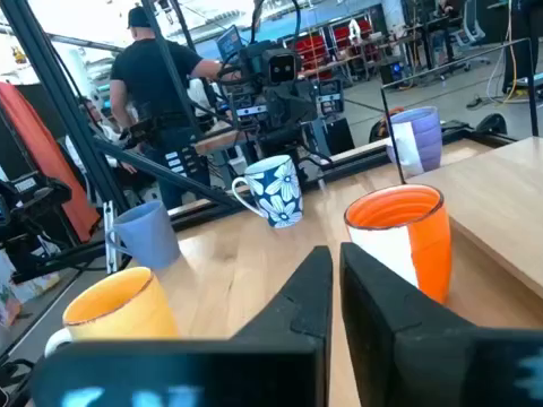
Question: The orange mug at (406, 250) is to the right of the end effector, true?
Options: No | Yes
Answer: Yes

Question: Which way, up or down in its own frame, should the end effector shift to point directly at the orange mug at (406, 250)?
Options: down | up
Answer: down

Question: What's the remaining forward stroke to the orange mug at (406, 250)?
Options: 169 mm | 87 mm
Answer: 169 mm

